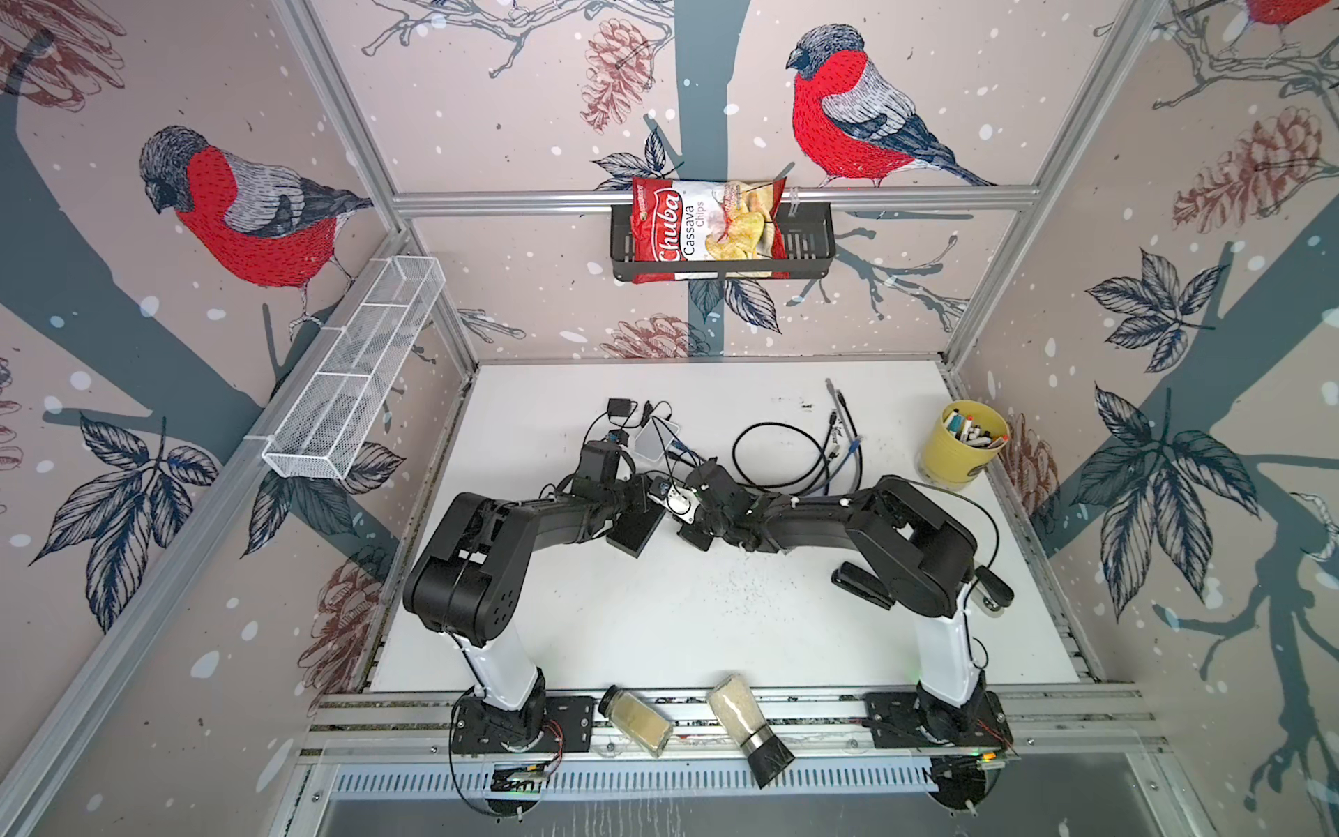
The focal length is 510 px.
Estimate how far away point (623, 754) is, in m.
0.72
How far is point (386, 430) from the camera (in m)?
0.96
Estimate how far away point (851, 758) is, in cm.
72.1
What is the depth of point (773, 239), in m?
0.91
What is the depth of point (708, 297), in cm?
118.0
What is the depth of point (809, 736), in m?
0.73
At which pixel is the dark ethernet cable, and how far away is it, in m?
(840, 393), 1.176 m
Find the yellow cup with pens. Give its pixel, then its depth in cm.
(966, 436), 93.9 cm
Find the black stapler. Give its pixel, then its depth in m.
(856, 580), 0.856 m
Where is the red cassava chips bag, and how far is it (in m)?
(683, 230), 0.913 m
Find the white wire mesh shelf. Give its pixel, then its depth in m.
(345, 390), 0.771 m
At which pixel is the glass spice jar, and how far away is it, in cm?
(647, 727), 70.8 cm
